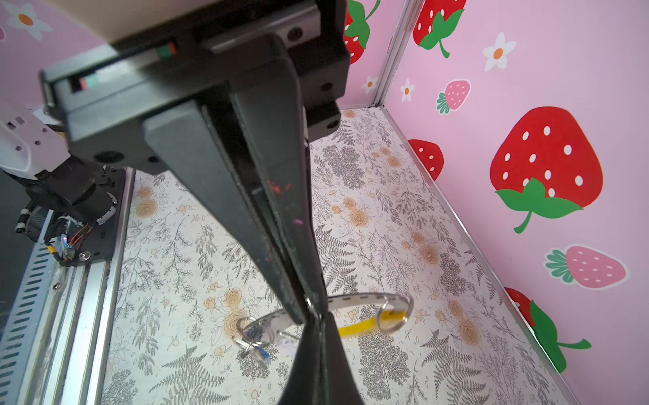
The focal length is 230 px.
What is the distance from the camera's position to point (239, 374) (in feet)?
1.142

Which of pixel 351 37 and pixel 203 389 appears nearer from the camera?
pixel 203 389

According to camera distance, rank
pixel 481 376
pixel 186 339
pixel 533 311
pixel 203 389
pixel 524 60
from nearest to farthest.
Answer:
1. pixel 203 389
2. pixel 186 339
3. pixel 481 376
4. pixel 524 60
5. pixel 533 311

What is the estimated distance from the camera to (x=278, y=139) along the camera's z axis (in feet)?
0.231

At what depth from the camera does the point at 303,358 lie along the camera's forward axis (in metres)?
0.069

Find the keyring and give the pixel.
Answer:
(351, 300)

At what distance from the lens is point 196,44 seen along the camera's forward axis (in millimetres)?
69

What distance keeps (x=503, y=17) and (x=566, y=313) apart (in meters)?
0.536

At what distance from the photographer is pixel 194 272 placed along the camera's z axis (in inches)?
16.43

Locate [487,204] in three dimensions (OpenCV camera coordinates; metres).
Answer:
(0.385, 0.016, 0.524)

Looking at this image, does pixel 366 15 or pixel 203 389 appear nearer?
pixel 203 389

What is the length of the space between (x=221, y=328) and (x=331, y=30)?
426 millimetres

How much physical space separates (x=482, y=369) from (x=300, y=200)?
1.714 feet

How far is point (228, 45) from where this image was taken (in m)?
0.070

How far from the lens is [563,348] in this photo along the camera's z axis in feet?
1.389

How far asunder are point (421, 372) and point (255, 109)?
47.8cm

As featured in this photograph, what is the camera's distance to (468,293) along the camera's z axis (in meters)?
0.473

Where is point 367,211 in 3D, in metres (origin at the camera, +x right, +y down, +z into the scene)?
(0.112, 0.032, 0.547)
